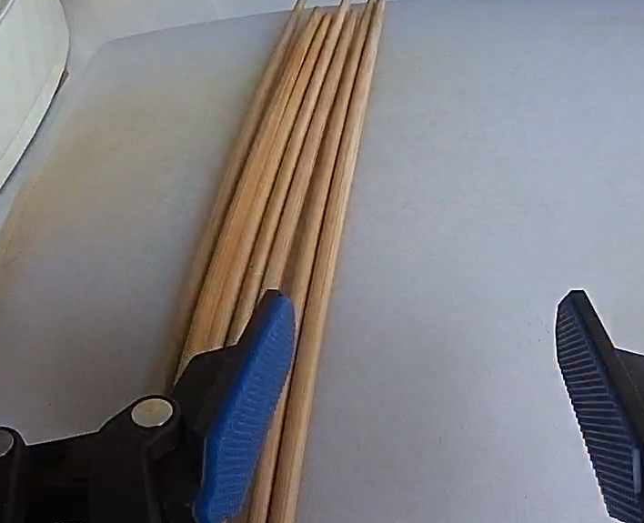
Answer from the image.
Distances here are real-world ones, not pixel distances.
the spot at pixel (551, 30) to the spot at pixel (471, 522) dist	192 millimetres
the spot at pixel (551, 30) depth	207 millimetres
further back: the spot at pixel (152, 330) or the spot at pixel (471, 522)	The spot at pixel (152, 330)
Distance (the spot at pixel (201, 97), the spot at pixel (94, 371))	135 millimetres
